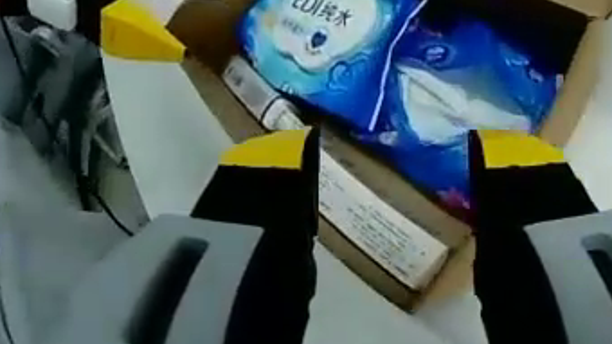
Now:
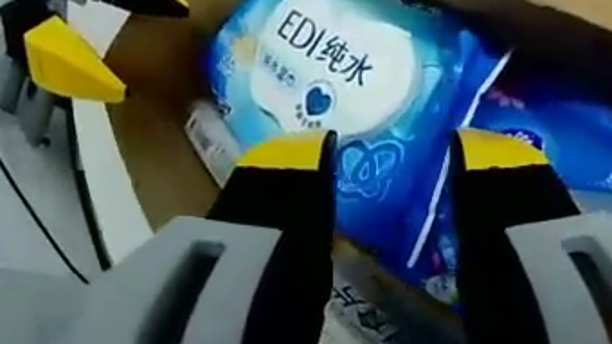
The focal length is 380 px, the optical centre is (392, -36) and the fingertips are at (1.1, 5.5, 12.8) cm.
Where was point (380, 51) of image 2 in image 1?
[356, 6]
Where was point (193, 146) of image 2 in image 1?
[228, 86]
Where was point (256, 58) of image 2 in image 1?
[277, 22]
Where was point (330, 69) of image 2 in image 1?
[326, 20]
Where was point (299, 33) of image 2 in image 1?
[306, 3]
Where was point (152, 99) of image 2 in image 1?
[201, 56]
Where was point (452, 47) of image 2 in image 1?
out of view
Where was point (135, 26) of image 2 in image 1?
[193, 2]
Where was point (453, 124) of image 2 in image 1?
[393, 39]
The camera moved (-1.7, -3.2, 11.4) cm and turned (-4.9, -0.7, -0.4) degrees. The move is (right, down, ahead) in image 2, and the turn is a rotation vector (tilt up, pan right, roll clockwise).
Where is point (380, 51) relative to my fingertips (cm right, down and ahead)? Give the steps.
Same point in image 1: (356, 6)
Lens distortion: small
With the camera's turn undone = (356, 6) rotated by (4.9, 0.7, 0.4) degrees = (361, -27)
Parallax in y = -27 - 51 = -78 px
Pixels from centre = -27 - (-36) = 9 px
Depth = (focal length * move down - pixels from centre * move ahead) / parallax = (380 * (-3.2) - 9 * 11.4) / (-78) = (-1216 - 102.6) / (-78) = -1318.6 / (-78) = 16.9 cm
Right of the camera = (x - centre x) * depth / focal length = (380 - 392) * 16.9 / 380 = -0.5 cm
Down from the camera = (y - centre y) * depth / focal length = (51 - (-36)) * 16.9 / 380 = 3.9 cm
Offset = (right, down, depth) - fingertips = (-0.5, 3.9, 16.9) - (1.1, 5.5, 12.8) = (-1.6, -1.6, 4.1) cm
If I closed now, would that point be between the fingertips? no
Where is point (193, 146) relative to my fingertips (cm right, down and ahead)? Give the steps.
Same point in image 1: (228, 86)
Lens distortion: too large to triangulate
Depth by eye ≈ 18.7 cm
Right of the camera ≈ -12.0 cm
Down from the camera ≈ 11.0 cm
Offset = (right, down, depth) - fingertips = (-12.0, 11.0, 18.7) - (1.1, 5.5, 12.8) = (-13.1, 5.5, 5.9) cm
If I closed now, would that point be between the fingertips? no
